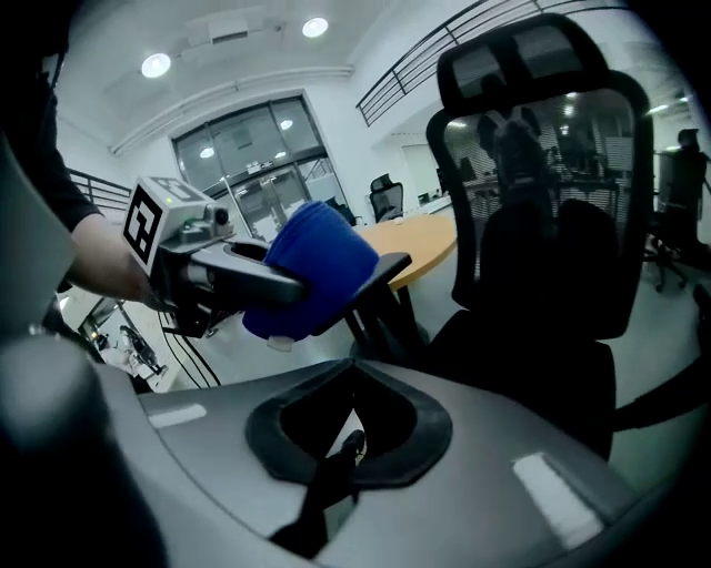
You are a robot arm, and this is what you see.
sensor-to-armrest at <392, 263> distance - 1.0 feet
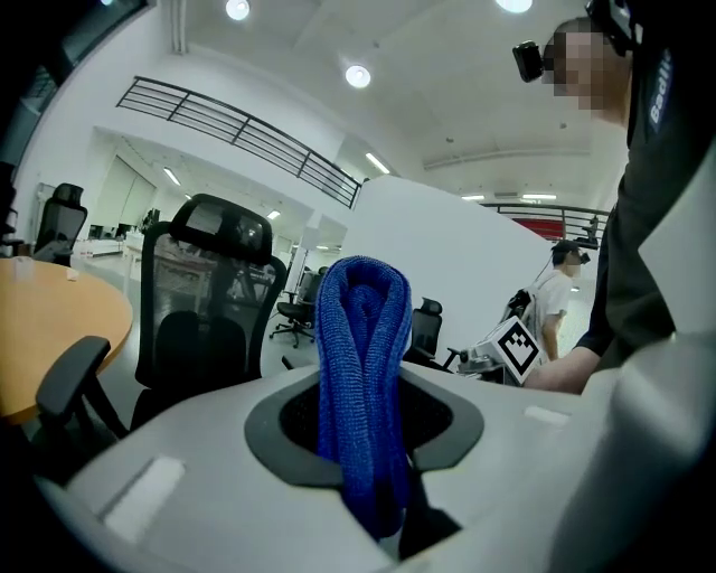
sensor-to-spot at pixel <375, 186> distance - 12.2 feet
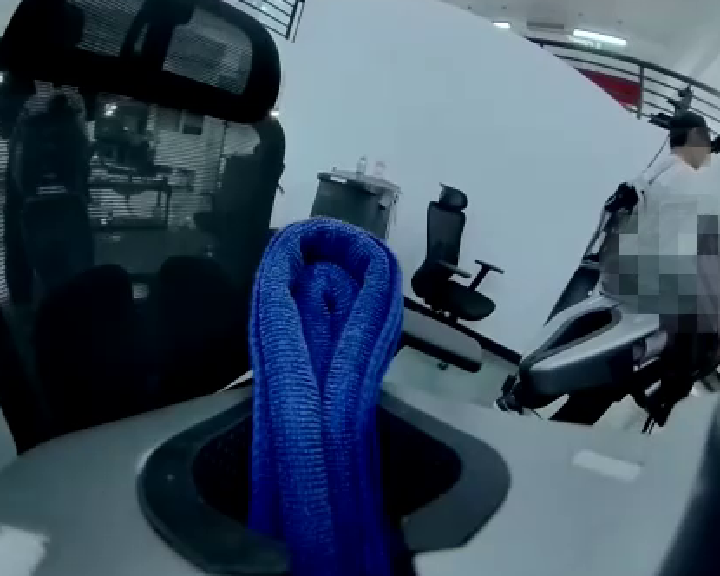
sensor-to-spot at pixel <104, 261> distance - 0.7 feet
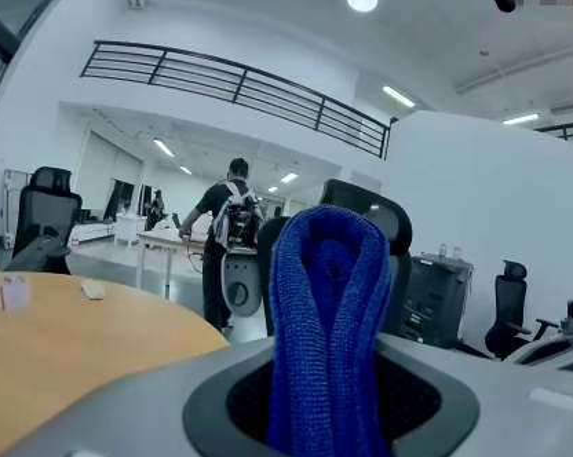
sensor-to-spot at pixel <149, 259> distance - 13.6 feet
